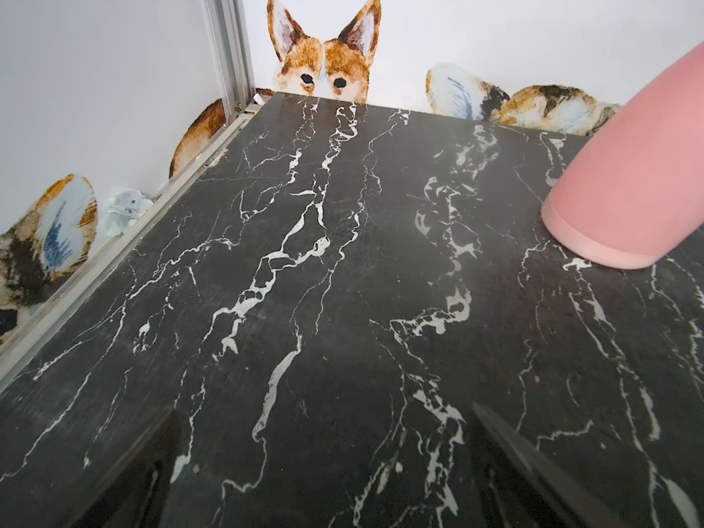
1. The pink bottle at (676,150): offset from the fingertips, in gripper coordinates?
Right: 19.8 cm; up: 5.9 cm; forward: 11.3 cm
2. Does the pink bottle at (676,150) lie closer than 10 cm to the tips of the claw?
No
